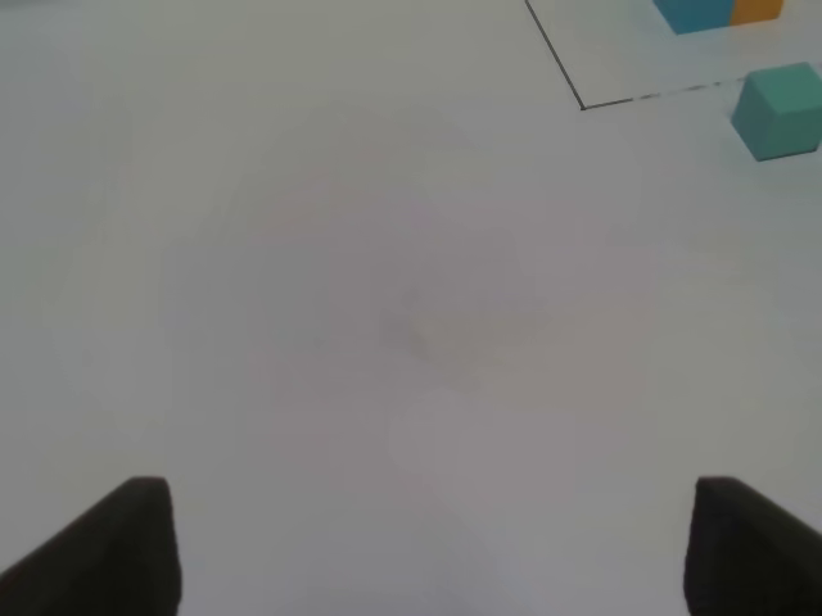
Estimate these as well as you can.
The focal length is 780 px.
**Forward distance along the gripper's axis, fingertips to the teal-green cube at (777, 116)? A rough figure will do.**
37 cm

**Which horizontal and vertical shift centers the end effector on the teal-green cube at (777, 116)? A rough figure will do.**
21 cm to the right, then 0 cm up

